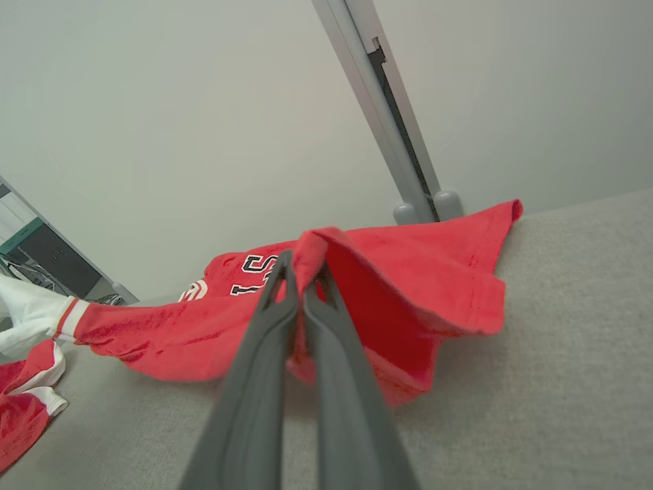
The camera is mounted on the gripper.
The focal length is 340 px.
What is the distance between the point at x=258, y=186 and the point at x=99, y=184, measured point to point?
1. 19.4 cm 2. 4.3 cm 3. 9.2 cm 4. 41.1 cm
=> 4
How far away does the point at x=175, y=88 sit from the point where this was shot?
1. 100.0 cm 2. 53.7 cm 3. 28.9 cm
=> 2
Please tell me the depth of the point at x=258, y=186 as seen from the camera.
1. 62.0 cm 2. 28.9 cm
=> 1
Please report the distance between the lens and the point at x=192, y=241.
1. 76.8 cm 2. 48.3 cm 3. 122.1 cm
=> 1
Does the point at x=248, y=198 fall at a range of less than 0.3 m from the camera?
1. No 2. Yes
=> 1
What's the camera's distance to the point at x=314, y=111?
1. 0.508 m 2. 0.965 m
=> 1
